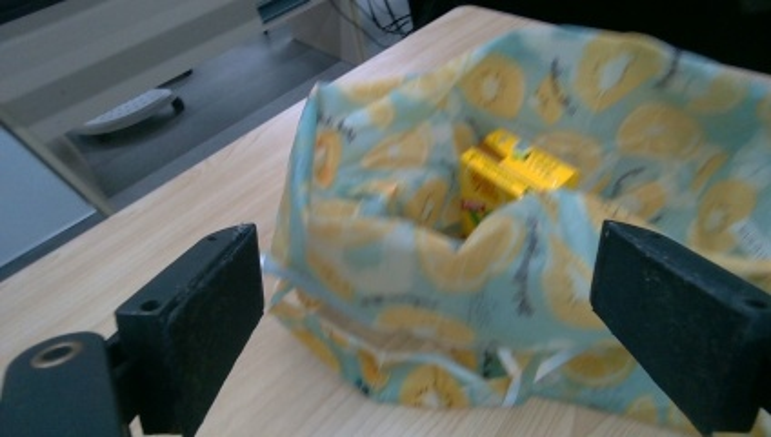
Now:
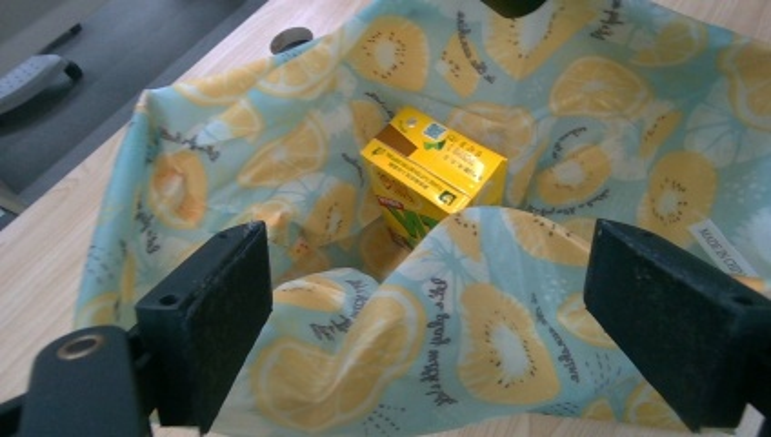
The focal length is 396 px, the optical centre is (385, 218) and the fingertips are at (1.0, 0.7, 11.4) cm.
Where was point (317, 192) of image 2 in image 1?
[421, 180]
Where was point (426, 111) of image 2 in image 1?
[515, 133]
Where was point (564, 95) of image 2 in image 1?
[629, 134]
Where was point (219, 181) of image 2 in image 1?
[349, 158]
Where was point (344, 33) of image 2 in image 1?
[466, 63]
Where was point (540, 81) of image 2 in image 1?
[612, 117]
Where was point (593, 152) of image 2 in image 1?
[650, 187]
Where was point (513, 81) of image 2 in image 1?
[590, 114]
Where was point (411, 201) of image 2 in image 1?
[495, 198]
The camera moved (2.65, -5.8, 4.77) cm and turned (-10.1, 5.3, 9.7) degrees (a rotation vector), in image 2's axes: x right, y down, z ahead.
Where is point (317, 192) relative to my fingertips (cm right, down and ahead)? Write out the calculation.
Same point in image 1: (421, 180)
Lens distortion: small
Without the rotation = (421, 180) rotated by (10.1, -5.3, -9.7) degrees = (372, 105)
Parallax in y = 105 - 192 = -87 px
Pixels from centre = 105 - 218 = -113 px
Depth = (focal length * move down - pixels from centre * move ahead) / parallax = (396 * (-5.8) - (-113) * 4.77) / (-87) = (-2296.8 - (-539.01)) / (-87) = -1757.79 / (-87) = 20.2 cm
Right of the camera = (x - centre x) * depth / focal length = (317 - 385) * 20.2 / 396 = -3.5 cm
Down from the camera = (y - centre y) * depth / focal length = (192 - 218) * 20.2 / 396 = -1.3 cm
From the fingertips = (right, down, depth) - fingertips = (-3.5, -1.3, 20.2) - (1.0, 0.7, 11.4) = (-4.5, -2.0, 8.8) cm
Between the fingers? no
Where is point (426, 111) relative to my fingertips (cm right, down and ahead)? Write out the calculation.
Same point in image 1: (515, 133)
Lens distortion: small
Without the rotation = (515, 133) rotated by (10.1, -5.3, -9.7) degrees = (459, 41)
Parallax in y = 41 - 111 = -70 px
Pixels from centre = 41 - 218 = -177 px
Depth = (focal length * move down - pixels from centre * move ahead) / parallax = (396 * (-5.8) - (-177) * 4.77) / (-70) = (-2296.8 - (-844.29)) / (-70) = -1452.51 / (-70) = 20.8 cm
Right of the camera = (x - centre x) * depth / focal length = (426 - 385) * 20.8 / 396 = 2.2 cm
Down from the camera = (y - centre y) * depth / focal length = (111 - 218) * 20.8 / 396 = -5.6 cm
From the fingertips = (right, down, depth) - fingertips = (2.2, -5.6, 20.8) - (1.0, 0.7, 11.4) = (1.2, -6.3, 9.4) cm
Between the fingers? no
